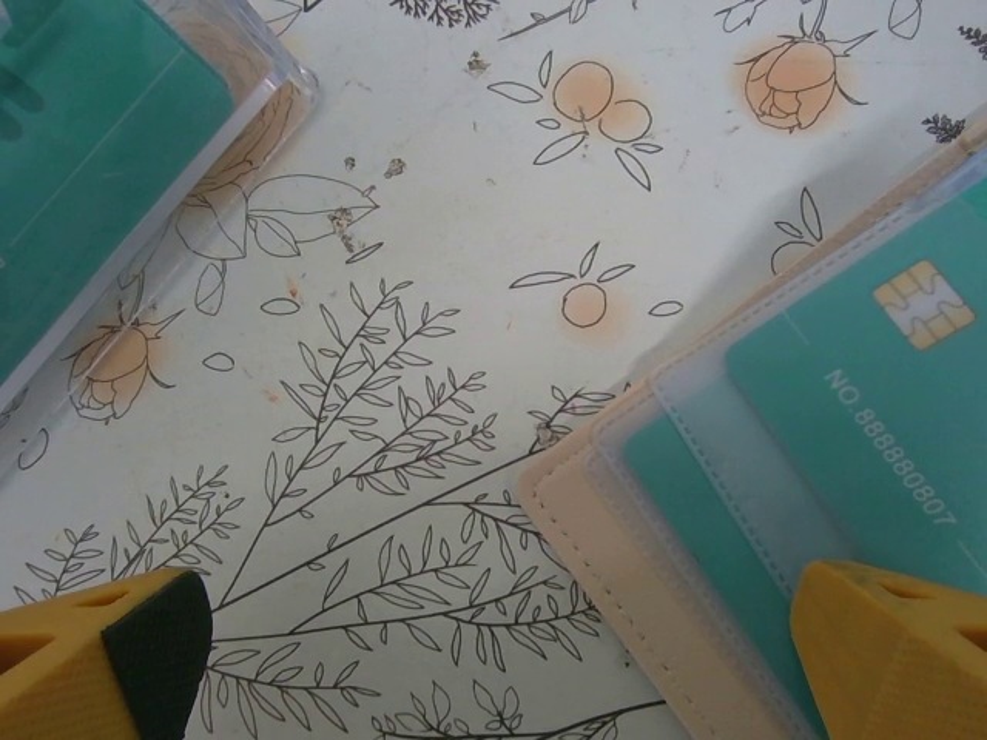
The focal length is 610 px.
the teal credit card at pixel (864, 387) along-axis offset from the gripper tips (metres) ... 0.013
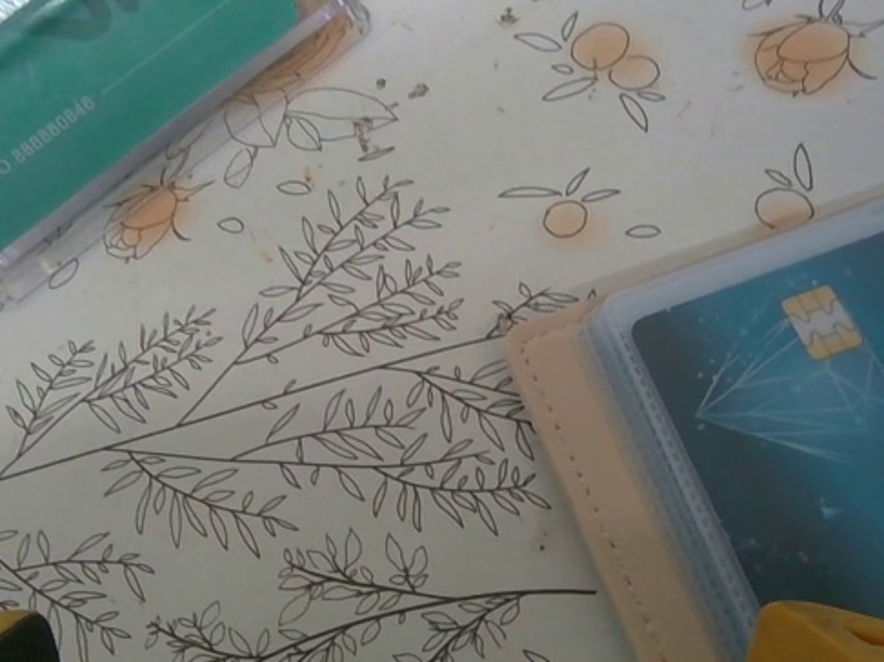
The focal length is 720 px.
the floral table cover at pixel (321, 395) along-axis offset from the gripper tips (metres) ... 0.053
